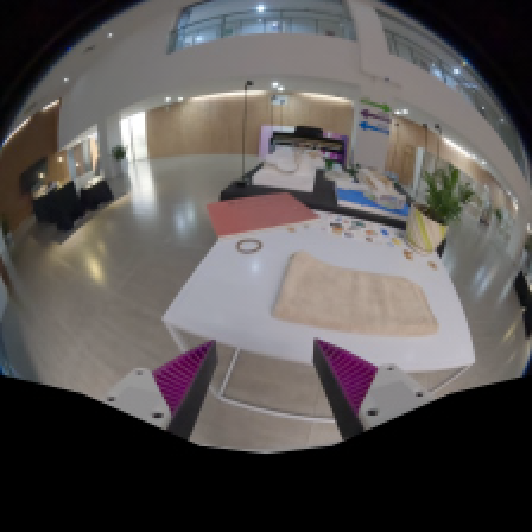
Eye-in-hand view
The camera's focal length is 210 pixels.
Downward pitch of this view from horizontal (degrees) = 41
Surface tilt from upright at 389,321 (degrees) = 88
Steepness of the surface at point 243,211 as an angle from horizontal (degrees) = 1
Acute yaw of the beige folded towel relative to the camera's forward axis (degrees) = 77
